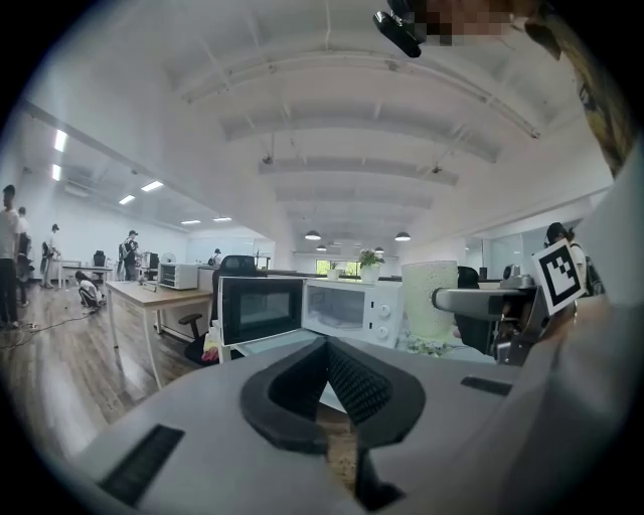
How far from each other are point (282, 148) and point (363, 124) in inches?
71.29

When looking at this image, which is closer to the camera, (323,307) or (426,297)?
(426,297)

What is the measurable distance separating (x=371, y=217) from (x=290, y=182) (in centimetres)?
310.2

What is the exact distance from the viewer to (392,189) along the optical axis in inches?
156.12

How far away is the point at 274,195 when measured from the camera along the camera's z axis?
4.84 metres

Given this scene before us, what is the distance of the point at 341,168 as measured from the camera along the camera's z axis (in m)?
3.49

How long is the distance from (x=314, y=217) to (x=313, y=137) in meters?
3.32

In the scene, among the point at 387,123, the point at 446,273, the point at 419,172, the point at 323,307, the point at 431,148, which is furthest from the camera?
the point at 419,172

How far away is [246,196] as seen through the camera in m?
3.59

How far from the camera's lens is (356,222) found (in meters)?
5.80

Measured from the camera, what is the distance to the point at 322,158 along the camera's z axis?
326.4 cm

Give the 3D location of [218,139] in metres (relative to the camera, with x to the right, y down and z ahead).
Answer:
(-2.089, -2.386, 2.178)

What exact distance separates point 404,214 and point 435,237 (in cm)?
135.2

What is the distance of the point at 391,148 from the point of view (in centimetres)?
265.2

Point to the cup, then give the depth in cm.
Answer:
(425, 320), 17.3 cm

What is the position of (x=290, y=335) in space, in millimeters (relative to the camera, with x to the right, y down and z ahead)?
(-149, 335, 618)

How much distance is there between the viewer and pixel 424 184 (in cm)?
348.7
